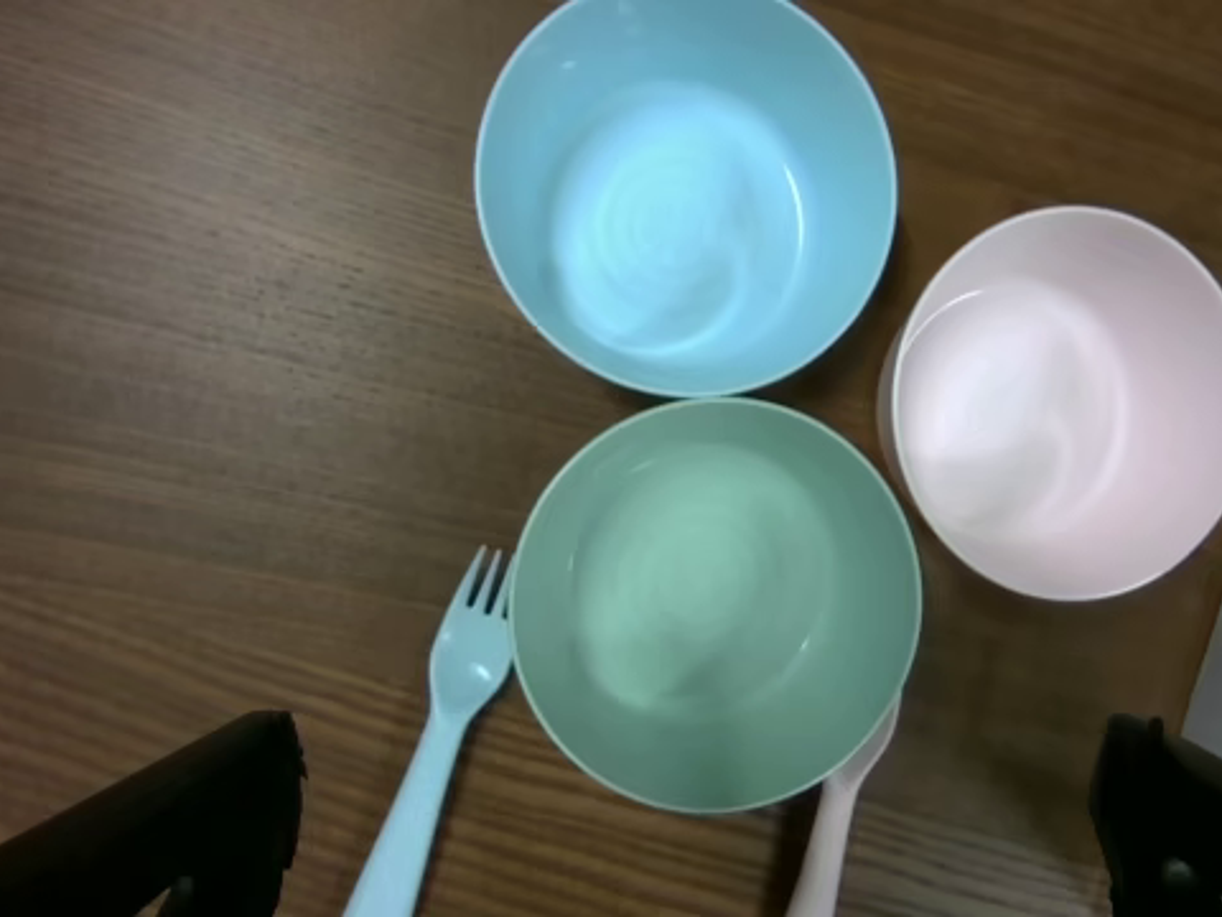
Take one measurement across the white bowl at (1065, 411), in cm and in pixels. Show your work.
True span ~ 11.7 cm
Edges: (939, 537), (1205, 270)
Apparent span = sqrt((1205 - 939)**2 + (537 - 270)**2) = 377 px
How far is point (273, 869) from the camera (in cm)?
8.9
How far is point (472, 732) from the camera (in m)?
0.272
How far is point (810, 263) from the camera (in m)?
0.272
